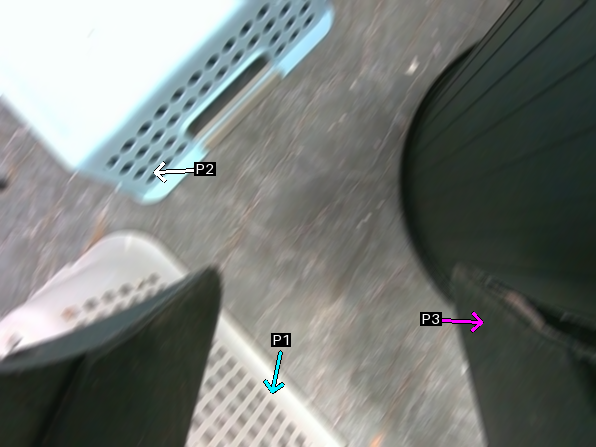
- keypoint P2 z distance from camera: 304 mm
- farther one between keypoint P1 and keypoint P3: keypoint P1
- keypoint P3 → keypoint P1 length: 222 mm
